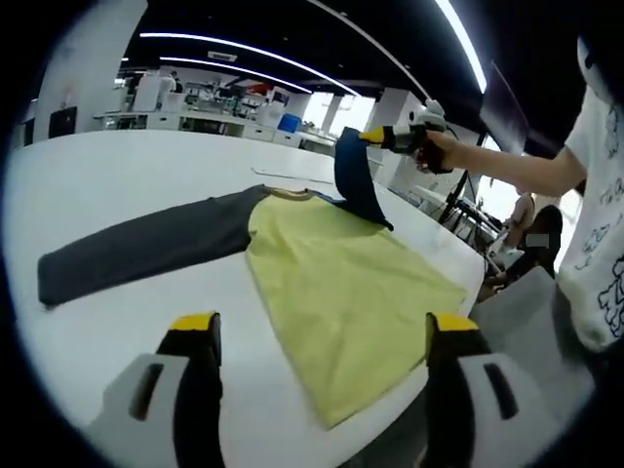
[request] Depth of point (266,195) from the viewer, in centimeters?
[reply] Roughly 41.4 centimeters from the viewpoint.
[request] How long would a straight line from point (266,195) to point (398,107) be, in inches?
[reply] Around 178.6 inches, point to point.
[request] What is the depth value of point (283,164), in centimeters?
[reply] The depth is 73.2 centimeters.
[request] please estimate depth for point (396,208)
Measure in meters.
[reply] The depth is 0.747 meters.
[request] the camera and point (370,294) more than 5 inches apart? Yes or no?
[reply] Yes
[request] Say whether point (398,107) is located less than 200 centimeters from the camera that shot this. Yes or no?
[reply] No
